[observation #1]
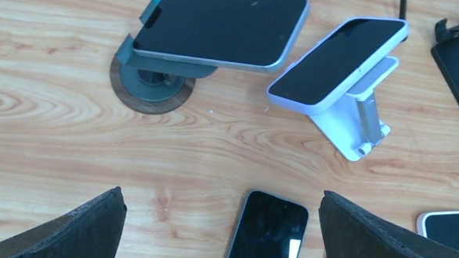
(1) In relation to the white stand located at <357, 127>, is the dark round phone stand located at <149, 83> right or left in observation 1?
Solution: Left
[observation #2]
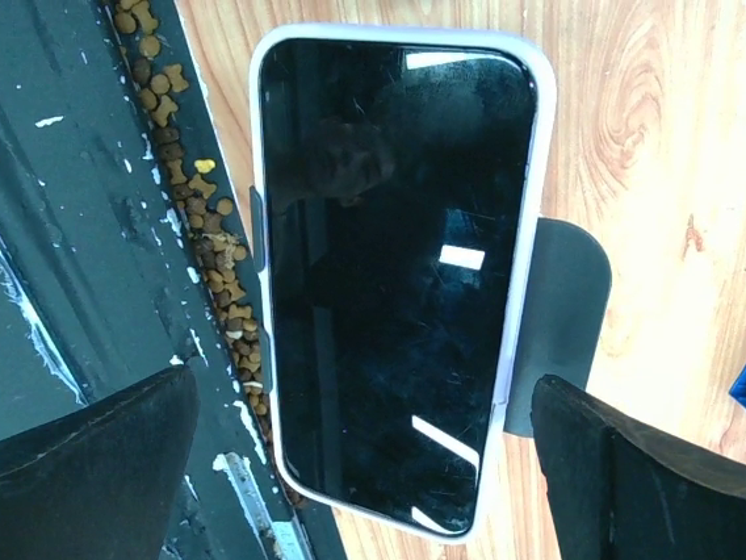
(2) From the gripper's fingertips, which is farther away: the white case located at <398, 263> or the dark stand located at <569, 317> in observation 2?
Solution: The dark stand
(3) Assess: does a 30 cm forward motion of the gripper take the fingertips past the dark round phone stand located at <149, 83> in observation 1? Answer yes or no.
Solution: Yes
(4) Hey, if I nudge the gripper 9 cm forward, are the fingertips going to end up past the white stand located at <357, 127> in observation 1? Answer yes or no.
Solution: No
